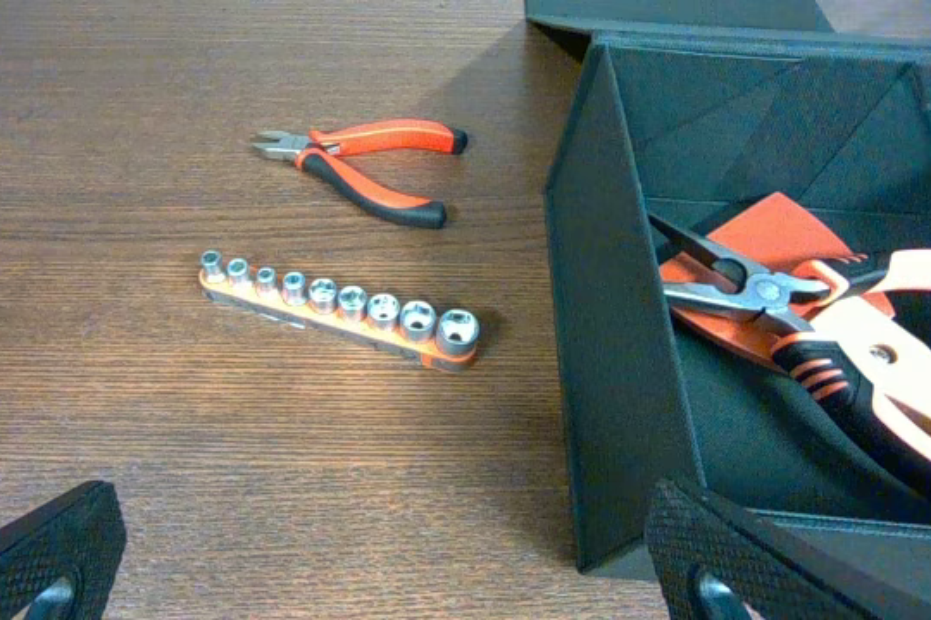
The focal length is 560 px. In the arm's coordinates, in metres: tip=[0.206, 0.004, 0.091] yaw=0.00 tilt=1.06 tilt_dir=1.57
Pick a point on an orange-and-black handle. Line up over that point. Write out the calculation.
Orange-and-black handle: pixel (880, 424)
Going straight down, the gripper lands at: (382, 596)
Offset right in the picture ≈ 0.177 m
Offset up in the picture ≈ 0.052 m
Picture right, in the arm's axes = (cos(yaw), sin(yaw)) = (cos(0.00), sin(0.00)) = (1.000, 0.000)
Picture up, in the arm's axes = (-sin(yaw), cos(yaw)) = (0.000, 1.000)
Move = offset right · picture right + offset up · picture up = 0.177 · (1.000, 0.000) + 0.052 · (0.000, 1.000) = (0.177, 0.052) m
New position = tip + move = (0.206, 0.004) + (0.177, 0.052) = (0.383, 0.056) m
Distance to move = √(0.177² + 0.052²) = 0.184 m
Lined up before moving (within 0.02 m)? 0.184 ≥ 0.02, so no
